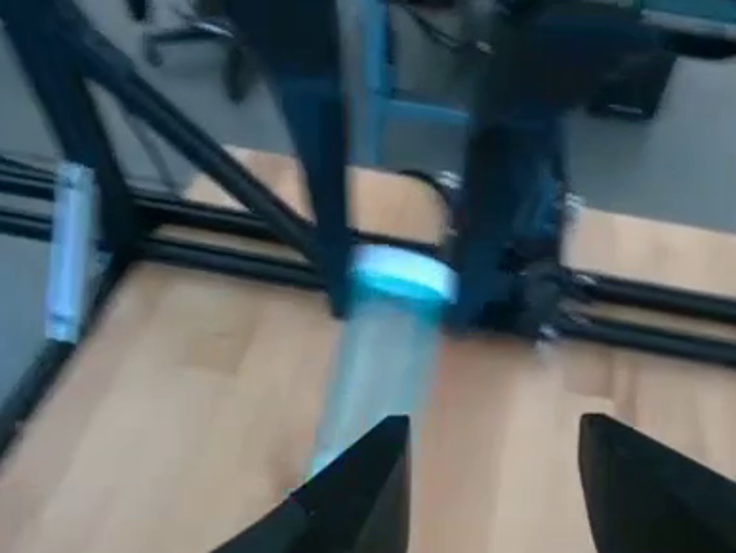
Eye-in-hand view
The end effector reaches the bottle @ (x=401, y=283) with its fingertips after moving 2.1 cm to the left, 1.6 cm up and 4.6 cm forward.
